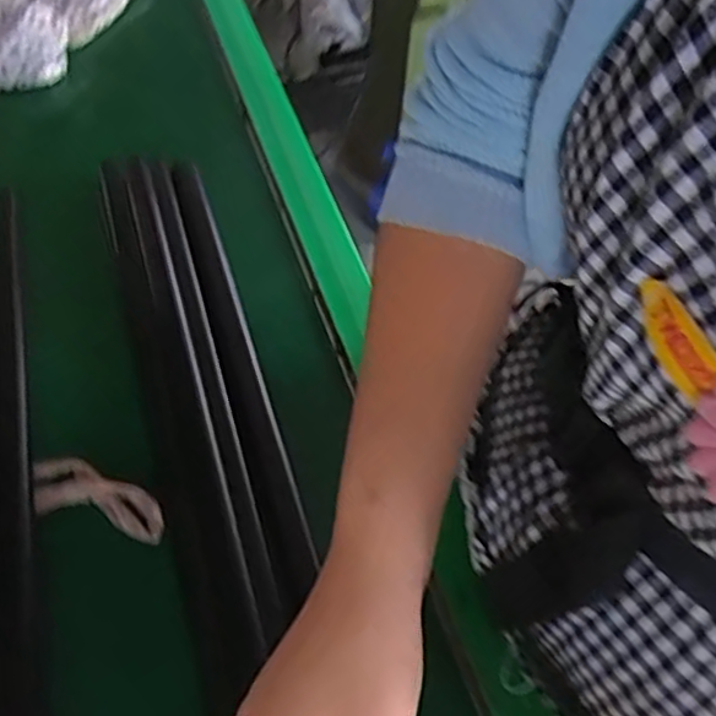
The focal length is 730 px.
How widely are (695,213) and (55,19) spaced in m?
0.711

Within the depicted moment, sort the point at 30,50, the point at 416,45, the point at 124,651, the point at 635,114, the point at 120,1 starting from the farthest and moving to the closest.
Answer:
the point at 416,45 → the point at 120,1 → the point at 30,50 → the point at 124,651 → the point at 635,114

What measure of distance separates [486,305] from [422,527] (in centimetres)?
10.2

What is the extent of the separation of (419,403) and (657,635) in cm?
13.3

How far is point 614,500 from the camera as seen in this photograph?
0.302m

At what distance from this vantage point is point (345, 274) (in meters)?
0.581

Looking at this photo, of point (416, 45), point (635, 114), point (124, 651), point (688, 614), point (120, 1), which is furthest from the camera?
point (416, 45)

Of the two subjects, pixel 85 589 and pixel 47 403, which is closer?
pixel 85 589

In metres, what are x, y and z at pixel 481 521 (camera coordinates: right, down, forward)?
(0.063, 0.084, 0.384)

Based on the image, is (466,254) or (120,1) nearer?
(466,254)

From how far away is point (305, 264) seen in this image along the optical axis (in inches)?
23.05

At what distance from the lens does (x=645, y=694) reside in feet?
1.041

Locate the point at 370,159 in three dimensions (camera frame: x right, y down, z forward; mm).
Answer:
(25, -394, 1438)

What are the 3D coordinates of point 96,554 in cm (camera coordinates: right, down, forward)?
(-16.7, 12.5, 46.9)

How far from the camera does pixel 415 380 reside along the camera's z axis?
0.304 metres

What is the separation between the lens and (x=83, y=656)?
0.446 metres

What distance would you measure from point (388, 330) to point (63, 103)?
0.593 metres

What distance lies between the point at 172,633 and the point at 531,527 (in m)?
0.238

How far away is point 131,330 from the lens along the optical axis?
57.3cm

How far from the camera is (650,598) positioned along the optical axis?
0.306 meters

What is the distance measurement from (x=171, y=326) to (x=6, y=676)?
26.6 centimetres

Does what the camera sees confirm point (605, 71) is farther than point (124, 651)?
No

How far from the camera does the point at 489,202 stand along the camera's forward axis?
33.4 centimetres
